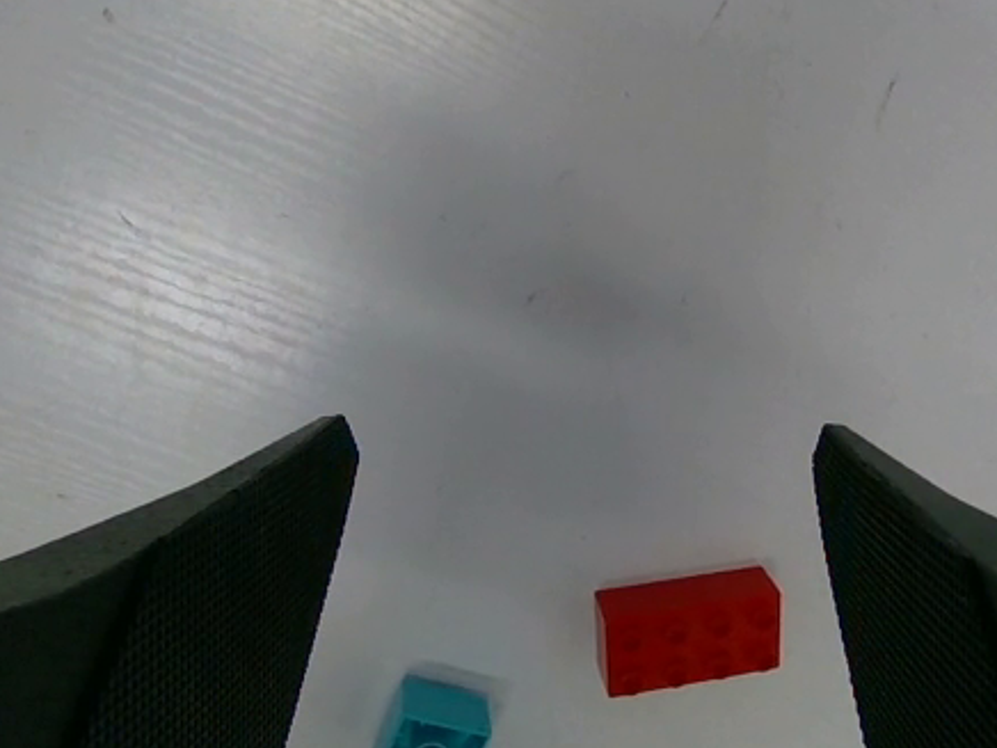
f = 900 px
**What horizontal direction, left or right, takes the red brick @ 687,630 to the teal brick @ 433,737 in this picture?**
left

**Considering the gripper fingers open to 2 centimeters, is the red brick @ 687,630 too wide to fit between them?**
yes

